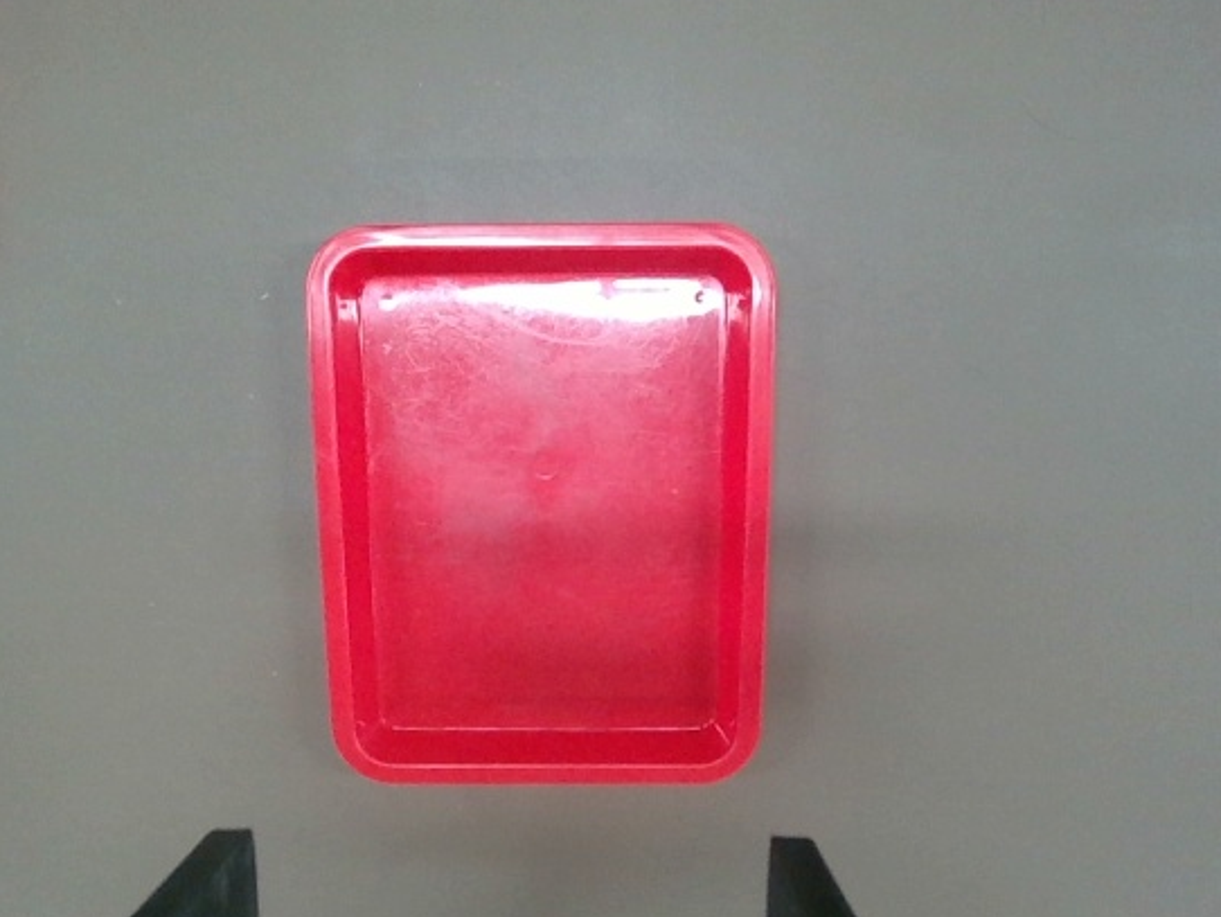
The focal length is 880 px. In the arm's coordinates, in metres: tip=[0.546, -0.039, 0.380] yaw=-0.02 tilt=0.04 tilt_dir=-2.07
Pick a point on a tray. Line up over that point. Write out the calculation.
Tray: at (539, 503)
Where the gripper would land: (566, 538)
Gap right in the image ~ -0.016 m
Gap up in the image ~ 0.023 m
Image right, in the arm's axes = (cos(yaw), sin(yaw)) = (cos(-0.02), sin(-0.02)) = (1.000, -0.020)
Image up, in the arm's axes = (-sin(yaw), cos(yaw)) = (0.020, 1.000)
Move = gap right * image right + gap up * image up = -0.016 * (1.000, -0.020) + 0.023 * (0.020, 1.000) = (-0.016, 0.023) m
New position = tip + move = (0.546, -0.039) + (-0.016, 0.023) = (0.530, -0.016) m
Length of the move = sqrt((-0.016)**2 + 0.023**2) = 0.028 m
Lined up before moving (within 0.02 m)? 0.028 >= 0.02, so no
